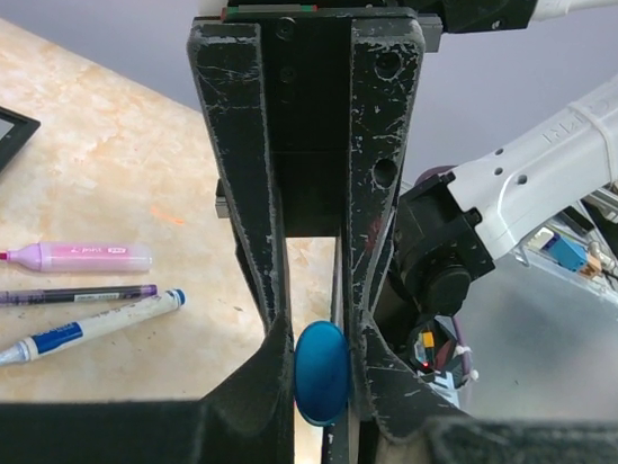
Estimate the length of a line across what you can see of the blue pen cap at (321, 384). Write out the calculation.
Real span ~ 2.6 cm
Endpoints: (321, 321), (321, 426)
Span in the image = 426 - 321 = 105 px
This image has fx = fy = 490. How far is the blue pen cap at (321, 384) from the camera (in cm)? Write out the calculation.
Depth = focal length * real span / span in the image = 490 * 2.6 / 105 = 12.1 cm
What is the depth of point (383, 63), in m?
0.143
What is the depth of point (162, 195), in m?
0.461
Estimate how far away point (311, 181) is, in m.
0.193
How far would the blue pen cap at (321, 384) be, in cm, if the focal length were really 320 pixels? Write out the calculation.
Depth = focal length * real span / span in the image = 320 * 2.6 / 105 = 7.9 cm
